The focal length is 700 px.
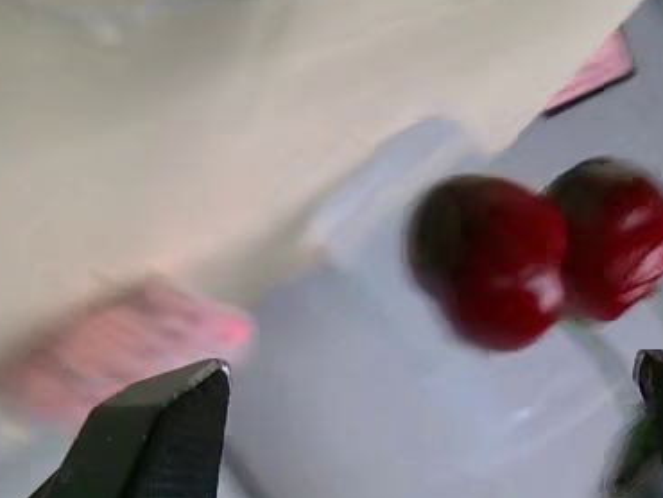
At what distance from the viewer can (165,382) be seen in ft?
0.286

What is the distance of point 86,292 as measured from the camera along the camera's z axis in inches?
16.29

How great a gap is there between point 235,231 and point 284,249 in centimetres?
12.4

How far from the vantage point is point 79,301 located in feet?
1.371

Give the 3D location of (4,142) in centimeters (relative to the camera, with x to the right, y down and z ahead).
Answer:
(-11.5, -3.7, 25.9)

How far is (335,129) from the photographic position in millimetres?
459

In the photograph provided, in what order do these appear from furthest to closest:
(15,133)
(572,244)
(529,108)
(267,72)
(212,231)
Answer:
(529,108)
(212,231)
(267,72)
(15,133)
(572,244)

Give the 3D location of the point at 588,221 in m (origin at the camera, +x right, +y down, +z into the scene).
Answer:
(0.045, -0.005, 0.121)

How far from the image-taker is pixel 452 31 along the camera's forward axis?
17.73 inches

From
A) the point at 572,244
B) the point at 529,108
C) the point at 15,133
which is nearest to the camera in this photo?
the point at 572,244

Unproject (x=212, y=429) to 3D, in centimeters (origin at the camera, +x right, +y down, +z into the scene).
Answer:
(-1.6, 2.4, 9.4)

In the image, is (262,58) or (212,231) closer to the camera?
(262,58)

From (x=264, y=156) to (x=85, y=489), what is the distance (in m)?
0.363

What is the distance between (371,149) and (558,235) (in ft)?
1.458

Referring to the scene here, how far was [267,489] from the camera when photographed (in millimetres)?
718

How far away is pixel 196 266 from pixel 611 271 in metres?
0.407

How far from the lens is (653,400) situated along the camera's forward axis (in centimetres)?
10.0

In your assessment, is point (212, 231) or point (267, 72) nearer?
point (267, 72)

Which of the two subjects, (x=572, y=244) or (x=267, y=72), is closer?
(x=572, y=244)

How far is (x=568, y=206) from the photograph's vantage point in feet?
0.403

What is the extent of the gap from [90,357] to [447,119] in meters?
0.343

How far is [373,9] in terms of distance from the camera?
359mm

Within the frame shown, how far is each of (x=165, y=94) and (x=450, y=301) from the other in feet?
0.726
